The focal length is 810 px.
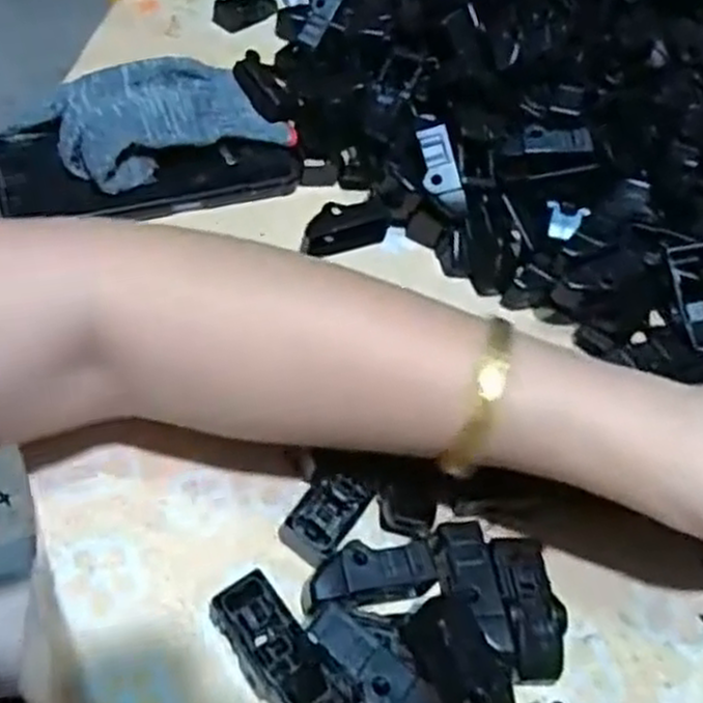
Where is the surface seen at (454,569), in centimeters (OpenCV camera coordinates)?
(3.7, 8.1, 32.4)

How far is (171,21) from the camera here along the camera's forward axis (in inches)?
21.11

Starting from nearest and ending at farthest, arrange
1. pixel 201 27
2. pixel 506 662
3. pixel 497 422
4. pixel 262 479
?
1. pixel 497 422
2. pixel 506 662
3. pixel 262 479
4. pixel 201 27

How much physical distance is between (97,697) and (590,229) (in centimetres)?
30.8

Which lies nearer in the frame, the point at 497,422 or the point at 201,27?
the point at 497,422

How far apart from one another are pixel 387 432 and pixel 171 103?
0.772ft

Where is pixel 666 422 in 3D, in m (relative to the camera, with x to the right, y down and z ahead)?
(0.100, 0.022, 0.283)

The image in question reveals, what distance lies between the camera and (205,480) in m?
0.341

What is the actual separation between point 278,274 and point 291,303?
12mm

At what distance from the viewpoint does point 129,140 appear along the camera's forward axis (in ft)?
1.302

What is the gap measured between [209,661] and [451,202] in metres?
0.245

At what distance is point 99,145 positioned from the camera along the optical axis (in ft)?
1.301

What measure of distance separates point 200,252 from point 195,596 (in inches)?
5.15

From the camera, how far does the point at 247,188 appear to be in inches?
17.34

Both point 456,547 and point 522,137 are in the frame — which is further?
point 522,137

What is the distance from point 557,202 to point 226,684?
10.95 inches

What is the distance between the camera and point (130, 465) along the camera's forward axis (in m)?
0.337

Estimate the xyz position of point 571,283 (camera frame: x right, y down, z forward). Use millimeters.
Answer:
(104, -34, 406)

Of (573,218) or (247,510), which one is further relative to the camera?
(573,218)

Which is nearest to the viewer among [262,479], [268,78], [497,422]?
[497,422]

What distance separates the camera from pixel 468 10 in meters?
0.454

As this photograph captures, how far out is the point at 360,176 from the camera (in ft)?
1.497

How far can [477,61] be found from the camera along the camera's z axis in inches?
17.91
